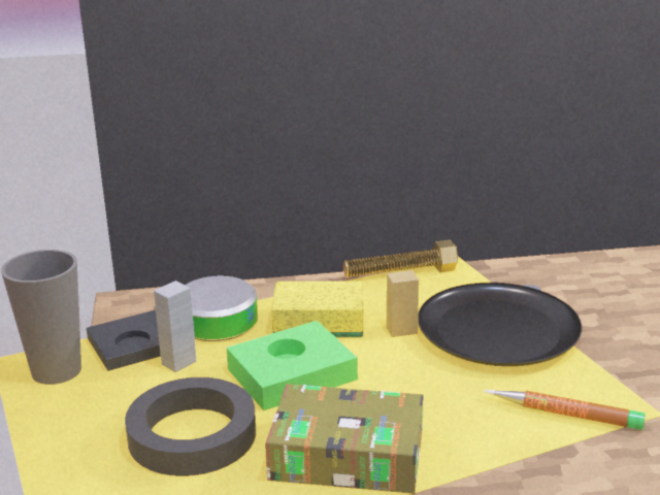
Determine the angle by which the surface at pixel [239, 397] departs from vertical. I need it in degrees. Approx. 90°.
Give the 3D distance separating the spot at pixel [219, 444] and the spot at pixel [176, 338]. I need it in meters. Approx. 0.16 meters.
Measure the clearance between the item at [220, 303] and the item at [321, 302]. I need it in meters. Approx. 0.02 meters.
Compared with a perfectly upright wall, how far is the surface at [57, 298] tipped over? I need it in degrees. Approx. 5°.
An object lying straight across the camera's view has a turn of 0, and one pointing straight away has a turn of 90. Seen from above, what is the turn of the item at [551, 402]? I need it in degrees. Approx. 21°.
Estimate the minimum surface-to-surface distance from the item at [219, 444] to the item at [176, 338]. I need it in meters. Approx. 0.05 meters.
